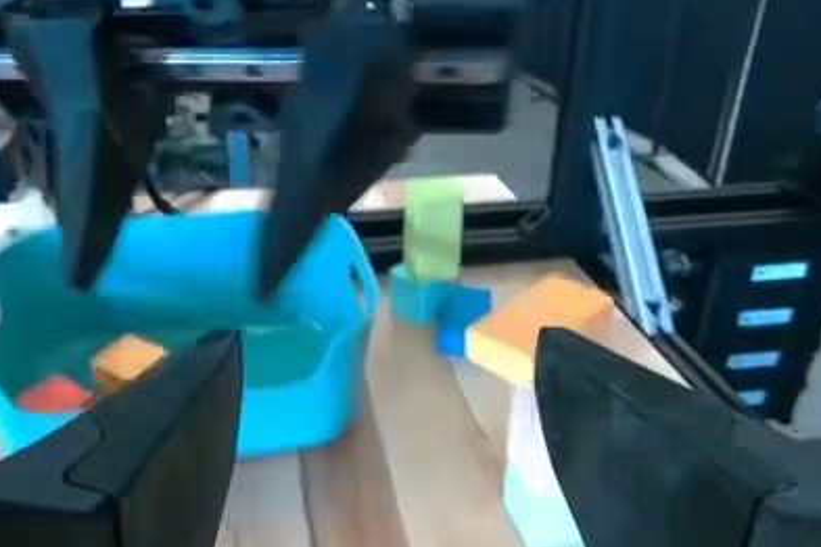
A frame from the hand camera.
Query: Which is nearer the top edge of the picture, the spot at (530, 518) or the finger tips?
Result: The finger tips.
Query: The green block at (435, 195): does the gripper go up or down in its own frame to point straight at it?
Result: Down.
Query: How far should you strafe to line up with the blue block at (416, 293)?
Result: 0.043 metres to the right.
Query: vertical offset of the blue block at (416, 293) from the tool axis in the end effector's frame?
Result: 0.128 metres down.
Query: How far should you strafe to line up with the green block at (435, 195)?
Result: 0.051 metres to the right.
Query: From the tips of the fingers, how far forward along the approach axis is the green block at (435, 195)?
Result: 0.310 metres.
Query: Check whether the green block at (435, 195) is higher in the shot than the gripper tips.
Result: Yes.
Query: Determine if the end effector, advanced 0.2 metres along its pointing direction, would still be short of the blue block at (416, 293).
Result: Yes.
